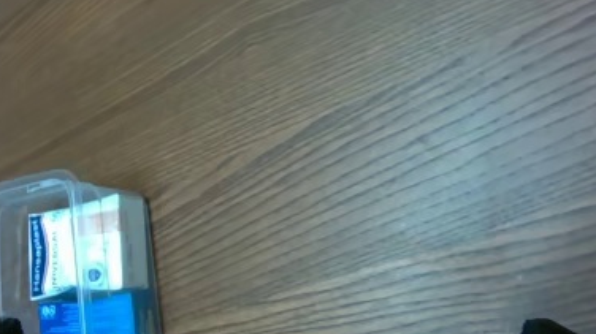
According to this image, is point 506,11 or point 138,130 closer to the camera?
point 506,11

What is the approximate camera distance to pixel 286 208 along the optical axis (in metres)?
0.409

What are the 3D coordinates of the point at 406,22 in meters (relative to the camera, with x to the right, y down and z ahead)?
(0.080, -0.107, 0.387)

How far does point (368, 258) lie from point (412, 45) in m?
0.160

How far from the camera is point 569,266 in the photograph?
335 millimetres

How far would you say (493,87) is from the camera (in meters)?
0.361

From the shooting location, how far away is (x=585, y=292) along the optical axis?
0.331 metres

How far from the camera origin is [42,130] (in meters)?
0.517

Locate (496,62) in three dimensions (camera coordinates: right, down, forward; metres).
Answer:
(0.136, -0.072, 0.361)

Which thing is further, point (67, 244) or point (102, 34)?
point (102, 34)

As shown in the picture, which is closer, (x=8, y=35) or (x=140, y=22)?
(x=140, y=22)

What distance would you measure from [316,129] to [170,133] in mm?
139

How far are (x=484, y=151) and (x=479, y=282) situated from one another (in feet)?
0.291

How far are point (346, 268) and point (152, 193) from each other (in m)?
0.188

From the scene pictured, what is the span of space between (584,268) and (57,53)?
50.1 centimetres

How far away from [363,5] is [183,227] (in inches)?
9.33

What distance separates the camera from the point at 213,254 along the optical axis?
0.430 meters

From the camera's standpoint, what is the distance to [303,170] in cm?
40.7

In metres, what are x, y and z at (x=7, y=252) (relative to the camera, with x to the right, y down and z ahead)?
(-0.252, 0.074, 0.429)

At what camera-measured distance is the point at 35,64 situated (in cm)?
52.9

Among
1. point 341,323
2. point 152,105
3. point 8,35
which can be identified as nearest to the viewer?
point 341,323

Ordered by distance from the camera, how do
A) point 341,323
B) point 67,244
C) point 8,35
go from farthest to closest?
1. point 8,35
2. point 67,244
3. point 341,323

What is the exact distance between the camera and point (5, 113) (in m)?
0.540
